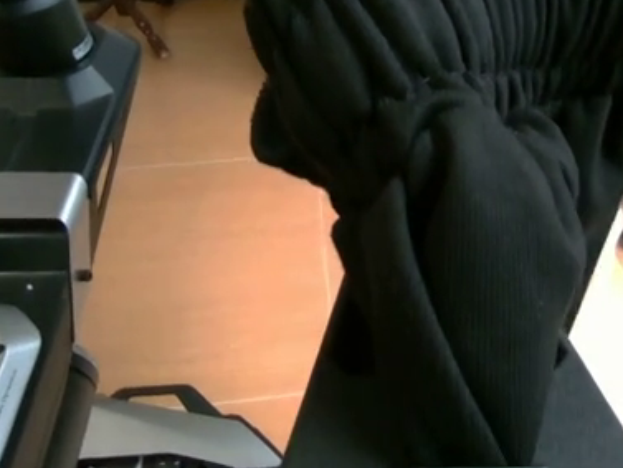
<question>Along the viewing direction, how far away is the point at <156, 30>?</question>
<answer>233 cm</answer>
<question>Along the viewing direction, how far away is the point at <187, 346>?</question>
<answer>139 cm</answer>
<question>Along the viewing direction, how far away is the point at <255, 356>?</question>
<answer>136 cm</answer>
